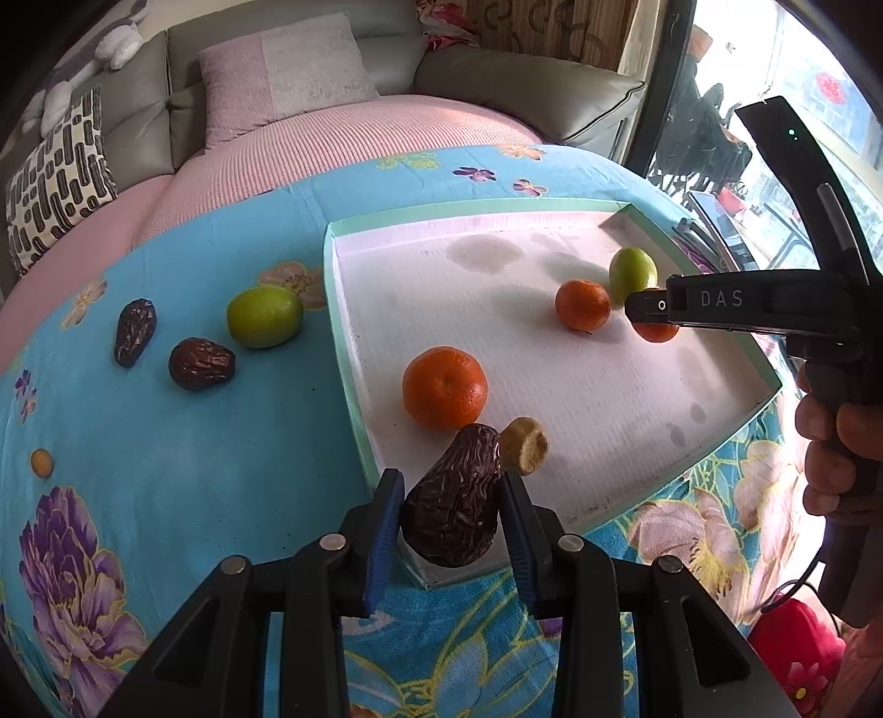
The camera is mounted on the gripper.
2 cm wide hole, the wrinkled dark date near (x=455, y=497) pass or not
Answer: no
camera to the white tray near (x=552, y=212) distance pls
Answer in a sentence.
Answer: The white tray near (x=552, y=212) sits about 26.3 cm away.
nearer the camera? the green fruit near (x=265, y=316) or the wrinkled dark date near (x=455, y=497)
Answer in a sentence.
Answer: Pretty sure it's the wrinkled dark date.
